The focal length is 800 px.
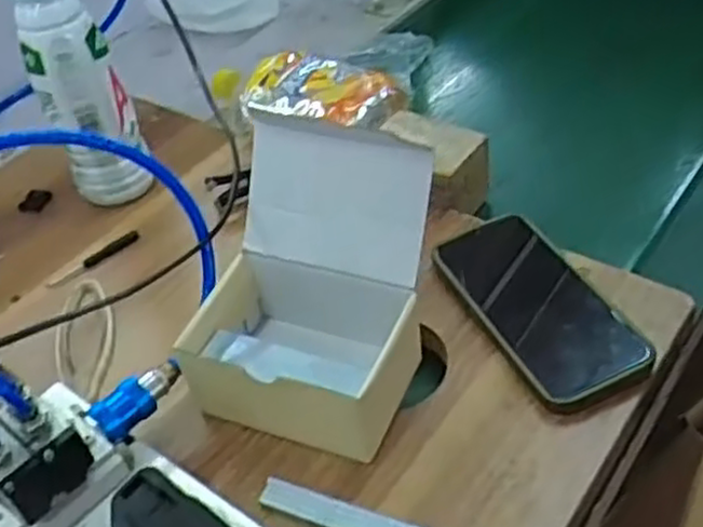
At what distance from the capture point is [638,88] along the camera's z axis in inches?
31.65

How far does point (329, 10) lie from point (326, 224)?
0.54m

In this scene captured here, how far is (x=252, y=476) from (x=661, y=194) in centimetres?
43.8

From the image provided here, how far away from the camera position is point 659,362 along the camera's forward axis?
0.49 meters

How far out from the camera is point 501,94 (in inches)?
36.62

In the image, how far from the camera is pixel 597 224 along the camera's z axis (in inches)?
27.91

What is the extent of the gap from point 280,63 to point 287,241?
0.29 meters

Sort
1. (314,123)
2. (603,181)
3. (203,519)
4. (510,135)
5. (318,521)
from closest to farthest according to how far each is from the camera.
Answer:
(203,519)
(318,521)
(314,123)
(603,181)
(510,135)

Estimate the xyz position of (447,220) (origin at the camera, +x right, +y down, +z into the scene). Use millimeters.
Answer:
(75, -33, 617)

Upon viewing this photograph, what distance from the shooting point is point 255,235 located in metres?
0.52

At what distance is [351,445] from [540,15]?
67.0 cm

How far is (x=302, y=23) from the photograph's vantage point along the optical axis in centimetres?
95.2

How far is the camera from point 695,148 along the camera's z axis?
702 mm

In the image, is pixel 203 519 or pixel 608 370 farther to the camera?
pixel 608 370

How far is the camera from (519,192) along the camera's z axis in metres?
0.81

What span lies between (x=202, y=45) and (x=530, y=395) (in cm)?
62.6

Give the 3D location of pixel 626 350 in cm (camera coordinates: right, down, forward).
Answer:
(17.1, 5.4, 48.8)

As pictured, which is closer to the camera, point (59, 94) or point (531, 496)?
point (531, 496)

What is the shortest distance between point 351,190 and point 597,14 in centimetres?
57.5

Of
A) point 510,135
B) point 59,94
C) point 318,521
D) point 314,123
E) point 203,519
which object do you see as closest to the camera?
point 203,519

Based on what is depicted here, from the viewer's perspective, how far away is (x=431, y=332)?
0.53 meters

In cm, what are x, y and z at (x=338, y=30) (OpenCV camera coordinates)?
(-1.5, -27.1, 93.2)
